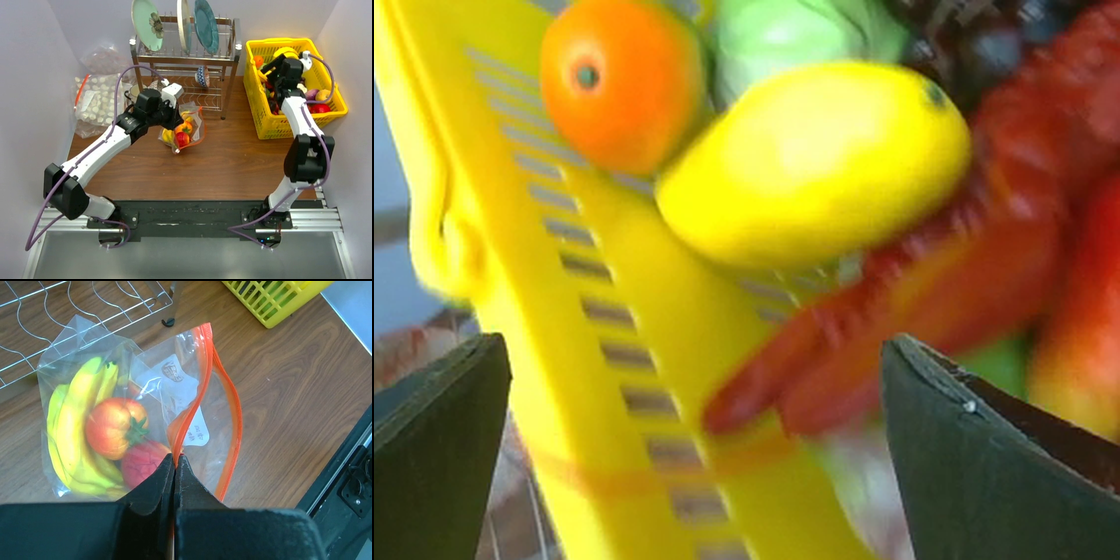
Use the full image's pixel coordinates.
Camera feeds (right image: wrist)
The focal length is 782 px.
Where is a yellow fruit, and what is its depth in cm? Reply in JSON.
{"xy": [810, 163], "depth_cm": 22.6}
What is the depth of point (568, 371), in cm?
19.5
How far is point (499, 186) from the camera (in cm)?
23.4
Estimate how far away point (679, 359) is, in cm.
23.3
